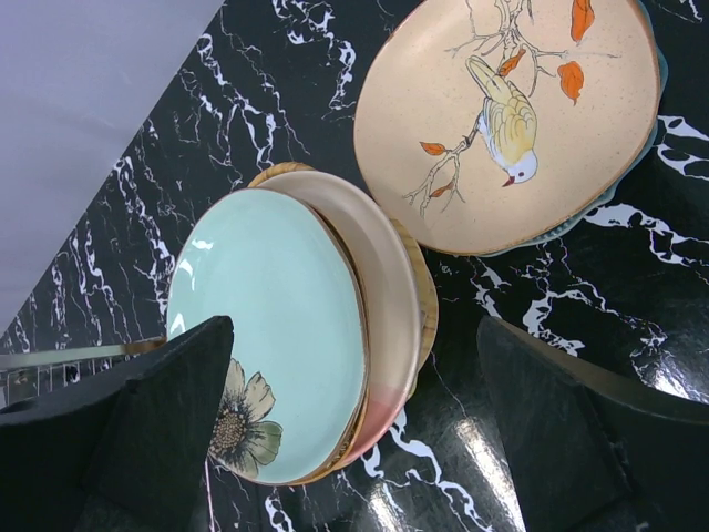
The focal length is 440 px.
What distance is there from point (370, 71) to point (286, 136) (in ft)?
0.43

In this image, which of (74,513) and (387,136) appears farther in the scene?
(387,136)

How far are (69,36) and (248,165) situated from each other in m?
0.24

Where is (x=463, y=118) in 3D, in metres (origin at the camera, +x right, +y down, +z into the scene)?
(0.077, -0.112, 0.317)

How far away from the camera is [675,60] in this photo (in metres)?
0.27

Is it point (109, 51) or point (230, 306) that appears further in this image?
point (109, 51)

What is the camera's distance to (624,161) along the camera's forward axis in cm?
24.6

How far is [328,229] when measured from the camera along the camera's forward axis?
0.829 ft

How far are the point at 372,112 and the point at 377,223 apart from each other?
4.91 inches

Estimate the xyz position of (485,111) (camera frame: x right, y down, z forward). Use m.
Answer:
(0.091, -0.114, 0.309)

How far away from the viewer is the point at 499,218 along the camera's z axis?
0.29 m

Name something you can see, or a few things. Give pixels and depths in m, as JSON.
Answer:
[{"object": "pink-cream plate", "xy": [393, 289], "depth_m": 0.259}]

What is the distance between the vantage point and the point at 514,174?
29.4cm

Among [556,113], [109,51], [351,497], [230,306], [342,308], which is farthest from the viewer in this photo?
[109,51]

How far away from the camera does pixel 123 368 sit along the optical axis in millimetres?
98

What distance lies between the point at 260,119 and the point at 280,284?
24.5 centimetres

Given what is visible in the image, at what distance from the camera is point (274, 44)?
0.46m

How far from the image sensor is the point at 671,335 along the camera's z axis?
25.8 centimetres
